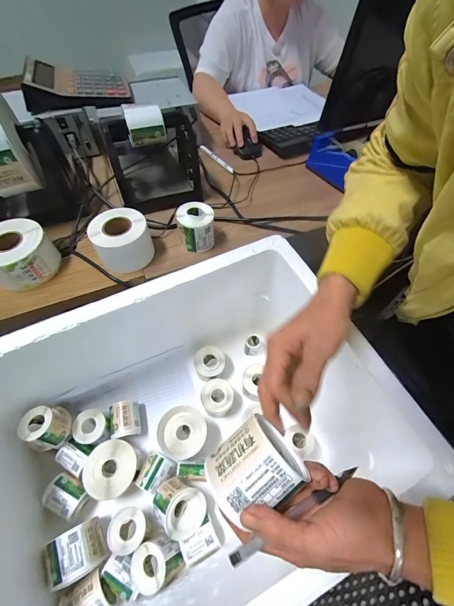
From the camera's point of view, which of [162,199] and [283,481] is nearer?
[283,481]

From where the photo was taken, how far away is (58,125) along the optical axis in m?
0.515

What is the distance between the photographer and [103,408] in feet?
1.964

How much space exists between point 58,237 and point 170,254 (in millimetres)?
201

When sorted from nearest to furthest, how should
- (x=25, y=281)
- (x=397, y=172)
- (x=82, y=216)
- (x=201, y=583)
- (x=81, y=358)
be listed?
(x=397, y=172) < (x=201, y=583) < (x=25, y=281) < (x=81, y=358) < (x=82, y=216)

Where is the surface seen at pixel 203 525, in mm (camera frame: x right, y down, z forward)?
(-39, 371, 466)

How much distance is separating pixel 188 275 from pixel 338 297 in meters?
0.238

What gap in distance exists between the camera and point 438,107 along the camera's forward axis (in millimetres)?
199

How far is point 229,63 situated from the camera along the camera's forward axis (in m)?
0.717

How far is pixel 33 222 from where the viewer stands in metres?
0.433

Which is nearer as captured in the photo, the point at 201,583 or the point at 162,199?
the point at 201,583

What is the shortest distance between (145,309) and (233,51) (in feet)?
2.349

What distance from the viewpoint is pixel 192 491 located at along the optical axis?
1.520 feet

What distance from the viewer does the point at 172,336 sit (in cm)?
56.0

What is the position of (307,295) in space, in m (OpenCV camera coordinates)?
(0.140, -0.013, 0.487)

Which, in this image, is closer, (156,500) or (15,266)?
(15,266)

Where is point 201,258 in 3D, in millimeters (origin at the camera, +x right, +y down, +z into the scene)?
(-45, -78, 487)

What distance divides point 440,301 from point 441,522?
0.605ft

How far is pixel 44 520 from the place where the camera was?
0.472 meters

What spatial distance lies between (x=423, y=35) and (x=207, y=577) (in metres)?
0.575

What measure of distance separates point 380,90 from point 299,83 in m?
0.227

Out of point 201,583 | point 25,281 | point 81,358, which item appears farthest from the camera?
point 81,358

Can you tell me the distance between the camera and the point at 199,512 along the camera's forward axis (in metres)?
0.474
